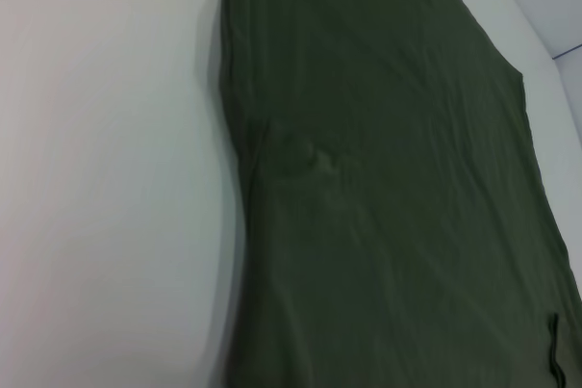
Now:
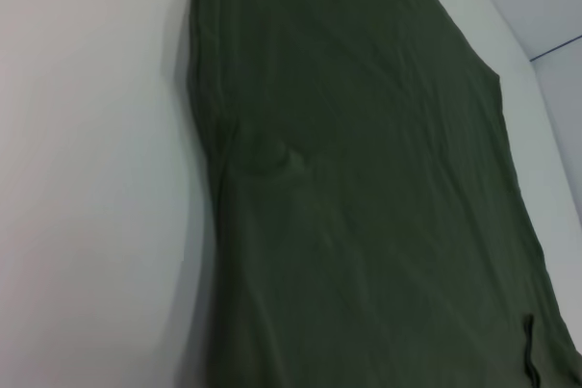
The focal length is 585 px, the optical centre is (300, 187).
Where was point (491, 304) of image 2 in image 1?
[515, 303]
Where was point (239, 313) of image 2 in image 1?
[271, 310]
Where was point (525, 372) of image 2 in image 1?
[550, 371]
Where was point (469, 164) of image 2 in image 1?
[493, 163]
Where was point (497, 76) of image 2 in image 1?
[520, 74]
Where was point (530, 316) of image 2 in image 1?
[555, 315]
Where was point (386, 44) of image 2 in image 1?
[409, 44]
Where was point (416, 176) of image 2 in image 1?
[440, 175]
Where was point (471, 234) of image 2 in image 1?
[496, 233]
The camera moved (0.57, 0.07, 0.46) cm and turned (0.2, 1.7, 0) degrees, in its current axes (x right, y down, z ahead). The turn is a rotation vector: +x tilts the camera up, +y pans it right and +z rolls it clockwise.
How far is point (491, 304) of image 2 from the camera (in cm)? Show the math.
Match in image 1: (515, 303)
Lens distortion: small
Without the rotation = (515, 303) rotated by (-0.2, -1.7, 0) degrees = (496, 304)
Parallax in x = 496 − 491 = 5 px, too small to triangulate
Depth by eye ≈ 46.7 cm
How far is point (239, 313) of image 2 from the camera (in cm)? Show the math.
Match in image 1: (271, 310)
Lens distortion: small
Without the rotation = (271, 310) rotated by (-0.2, -1.7, 0) degrees = (254, 312)
Parallax in x = 254 − 239 = 15 px
Pixels from centre = 254 − 300 = -46 px
Depth = (focal length × move right − pixels from centre × move ahead) ÷ parallax = (585 × 0.57 − (-46) × 0.46) ÷ 15 = (333.45 − (-21.16)) ÷ 15 = 354.61 ÷ 15 = 23.6 cm
